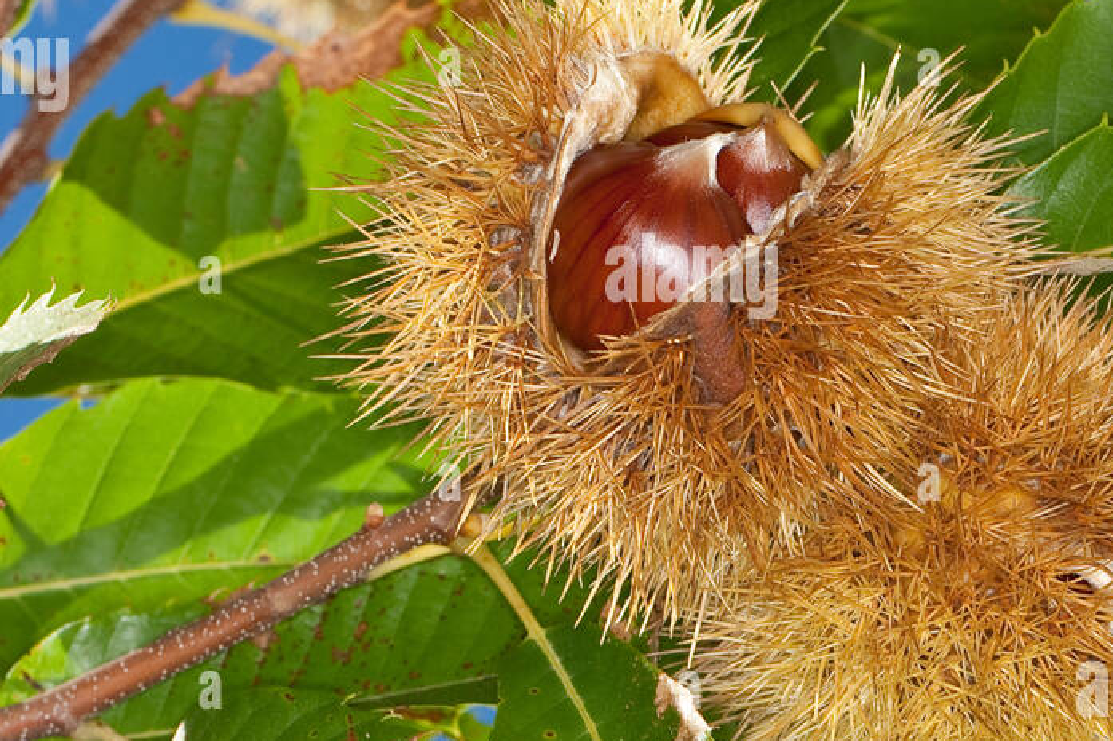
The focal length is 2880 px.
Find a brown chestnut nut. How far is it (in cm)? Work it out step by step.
Position in the image: (660, 219)
Endpoints: (550, 305), (792, 123)
Apparent size = sqrt((792 - 550)^2 + (305 - 123)^2) = 303 px
True size: about 3.2 cm
Depth = focal length * true size / apparent size = 2880 * 3.2 / 303 = 30.4 cm
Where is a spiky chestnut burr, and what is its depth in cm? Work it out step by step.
Position in the image: (711, 356)
Endpoints: (379, 197), (944, 376)
Apparent size = sqrt((944 - 379)^2 + (376 - 197)^2) = 593 px
True size: about 6.3 cm
Depth = focal length * true size / apparent size = 2880 * 6.3 / 593 = 30.6 cm
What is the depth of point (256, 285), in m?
0.385
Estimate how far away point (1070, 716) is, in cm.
31.5
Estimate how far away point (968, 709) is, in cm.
31.4
